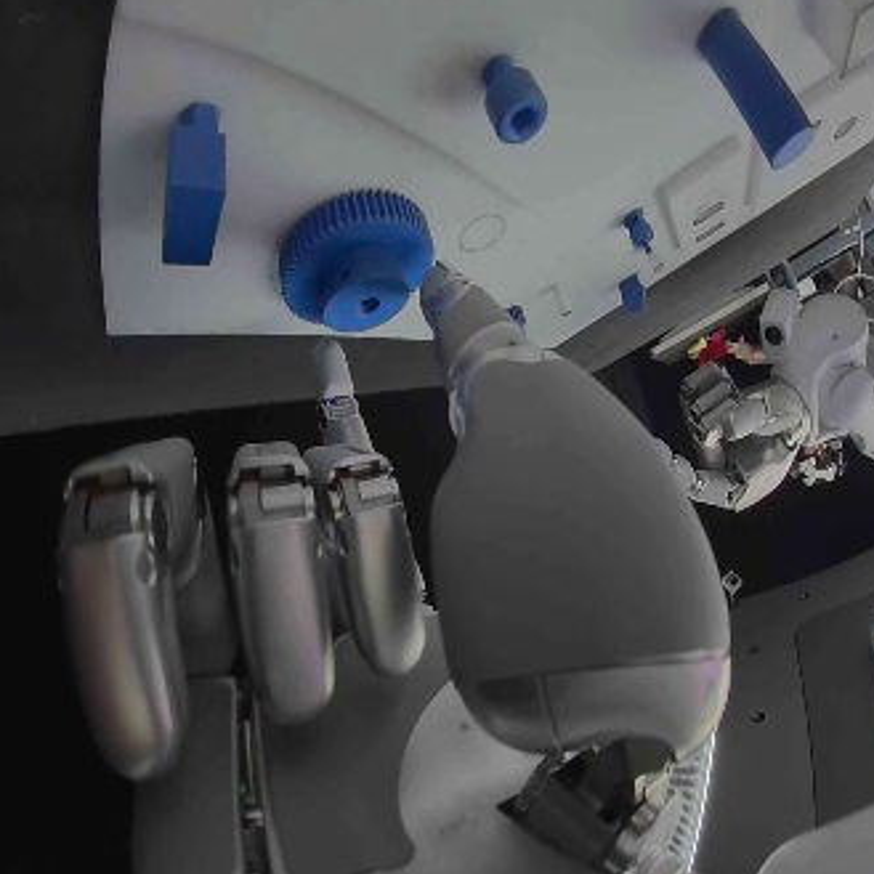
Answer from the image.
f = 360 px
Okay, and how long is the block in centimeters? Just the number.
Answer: 3.0
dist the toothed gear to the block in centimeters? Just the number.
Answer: 6.2
